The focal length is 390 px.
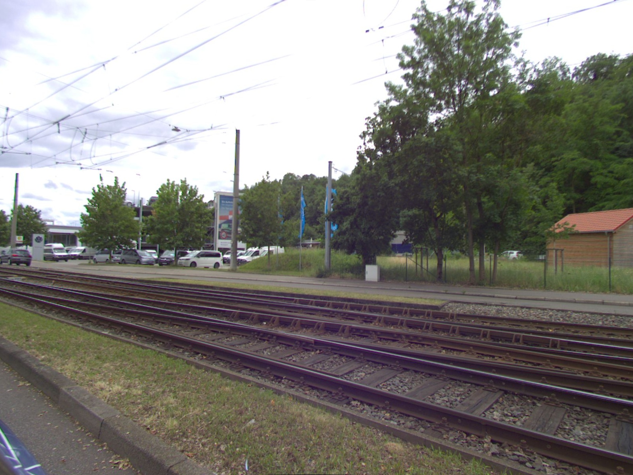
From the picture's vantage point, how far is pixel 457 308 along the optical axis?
441 inches

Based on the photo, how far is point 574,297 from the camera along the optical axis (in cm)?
1631

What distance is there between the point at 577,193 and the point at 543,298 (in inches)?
1652

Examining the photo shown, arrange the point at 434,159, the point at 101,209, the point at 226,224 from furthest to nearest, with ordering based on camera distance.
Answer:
the point at 226,224 > the point at 101,209 > the point at 434,159

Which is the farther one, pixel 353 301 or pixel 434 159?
pixel 434 159

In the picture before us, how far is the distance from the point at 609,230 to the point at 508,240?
14.0m

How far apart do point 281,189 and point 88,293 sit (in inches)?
785

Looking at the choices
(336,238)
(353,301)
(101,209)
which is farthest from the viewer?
(101,209)

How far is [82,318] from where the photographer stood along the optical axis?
9113 millimetres

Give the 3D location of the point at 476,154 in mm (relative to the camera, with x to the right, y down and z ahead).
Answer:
(8522, -4281, 21097)

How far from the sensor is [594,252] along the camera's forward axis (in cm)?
3033

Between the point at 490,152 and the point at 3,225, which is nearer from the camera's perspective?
the point at 490,152

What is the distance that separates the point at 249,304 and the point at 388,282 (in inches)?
530

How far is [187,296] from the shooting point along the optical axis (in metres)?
13.3

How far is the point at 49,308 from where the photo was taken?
10.3 meters

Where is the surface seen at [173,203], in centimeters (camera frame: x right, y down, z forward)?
(-1463, -337, 4009)

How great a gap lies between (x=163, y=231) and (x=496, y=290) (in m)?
29.0

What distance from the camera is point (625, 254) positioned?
29.2 m

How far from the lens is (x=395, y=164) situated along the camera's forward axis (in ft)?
68.1

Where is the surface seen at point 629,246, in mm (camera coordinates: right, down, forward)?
(23058, 642, 29282)

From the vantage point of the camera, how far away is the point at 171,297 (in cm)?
1261

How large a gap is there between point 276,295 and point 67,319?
6.73 m

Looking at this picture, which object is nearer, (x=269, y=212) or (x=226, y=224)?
(x=269, y=212)
